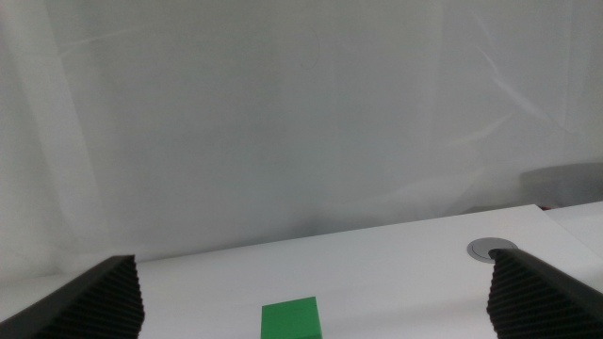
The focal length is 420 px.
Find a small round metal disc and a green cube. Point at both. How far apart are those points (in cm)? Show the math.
Small round metal disc: at (482, 245), depth ≈ 52.8 cm
Green cube: at (289, 316), depth ≈ 37.4 cm
Gap across the image ≈ 23.9 cm
Depth gap = 52.8 − 37.4 = 15.4 cm
Total distance = √(gap across the image² + depth gap²) = √(23.9² + 15.4²) = 28.4 cm
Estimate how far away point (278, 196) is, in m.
0.610
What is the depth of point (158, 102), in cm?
54.7
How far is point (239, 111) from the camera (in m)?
0.559
